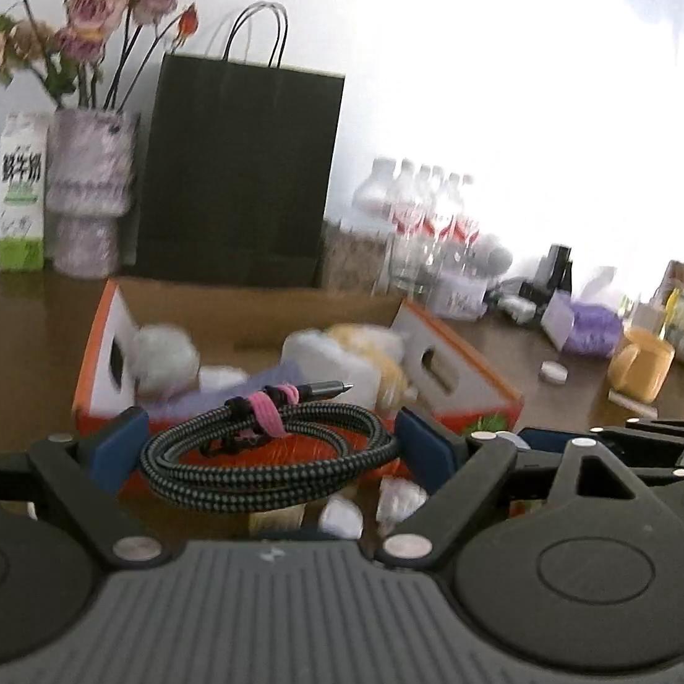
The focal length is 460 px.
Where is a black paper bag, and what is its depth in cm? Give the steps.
Position in the image: (234, 185)
Opposite edges: (146, 162), (326, 188)
Span in the image = √((326 - 146)² + (188 - 162)²) = 182 px
Actual span ≈ 24.7 cm
Distance from the camera = focal length · actual span / span in the image = 460 · 24.7 / 182 = 62.4 cm
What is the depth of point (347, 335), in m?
0.428
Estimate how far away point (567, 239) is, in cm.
83.7
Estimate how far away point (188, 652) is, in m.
0.039
